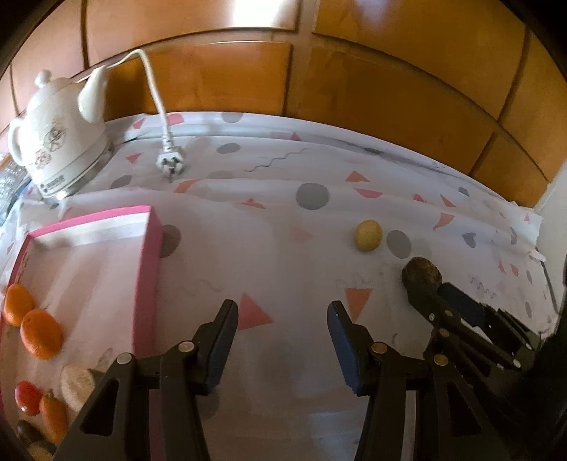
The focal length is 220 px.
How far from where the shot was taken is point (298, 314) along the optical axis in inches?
5.61

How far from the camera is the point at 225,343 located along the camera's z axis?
8.9 cm

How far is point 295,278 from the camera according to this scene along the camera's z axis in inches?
6.20

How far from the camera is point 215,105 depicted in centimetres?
27.0

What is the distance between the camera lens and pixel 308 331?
0.448 ft

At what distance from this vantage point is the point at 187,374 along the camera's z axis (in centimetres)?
6.2

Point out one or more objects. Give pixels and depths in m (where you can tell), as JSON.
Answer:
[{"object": "white ceramic kettle", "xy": [59, 142]}, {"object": "pink box", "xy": [151, 270], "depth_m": 0.128}, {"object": "red fruit", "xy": [27, 397]}]

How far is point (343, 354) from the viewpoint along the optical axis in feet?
0.27

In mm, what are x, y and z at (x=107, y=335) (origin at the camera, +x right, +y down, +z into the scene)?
(-121, 62, 106)

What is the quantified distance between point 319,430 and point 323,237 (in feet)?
0.49

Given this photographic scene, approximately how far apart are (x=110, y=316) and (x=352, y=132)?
1.164 ft

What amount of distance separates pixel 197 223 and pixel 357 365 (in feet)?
0.50

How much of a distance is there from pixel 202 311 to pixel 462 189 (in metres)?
0.44

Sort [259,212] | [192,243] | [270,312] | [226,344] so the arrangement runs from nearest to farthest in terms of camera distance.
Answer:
[226,344]
[270,312]
[192,243]
[259,212]

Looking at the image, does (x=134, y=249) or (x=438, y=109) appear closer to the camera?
(x=134, y=249)

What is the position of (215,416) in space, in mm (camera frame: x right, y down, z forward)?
(-38, 98, 93)

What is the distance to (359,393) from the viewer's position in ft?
0.20

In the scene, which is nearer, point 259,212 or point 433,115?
point 259,212
